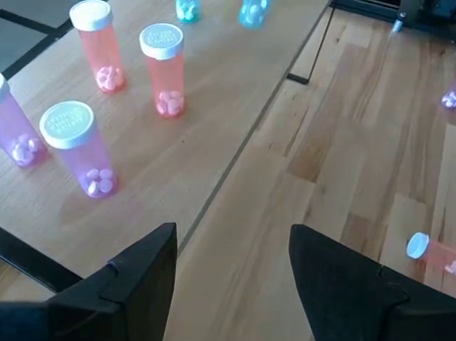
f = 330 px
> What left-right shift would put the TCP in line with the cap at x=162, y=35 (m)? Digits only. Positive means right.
-0.040
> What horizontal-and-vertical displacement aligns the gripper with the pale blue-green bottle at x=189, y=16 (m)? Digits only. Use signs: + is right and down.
[-0.030, -0.099]
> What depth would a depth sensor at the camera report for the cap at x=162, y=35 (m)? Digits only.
0.197
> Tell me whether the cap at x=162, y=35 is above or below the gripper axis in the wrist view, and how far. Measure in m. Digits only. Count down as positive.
-0.073
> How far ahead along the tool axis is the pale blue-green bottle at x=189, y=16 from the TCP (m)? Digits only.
0.242
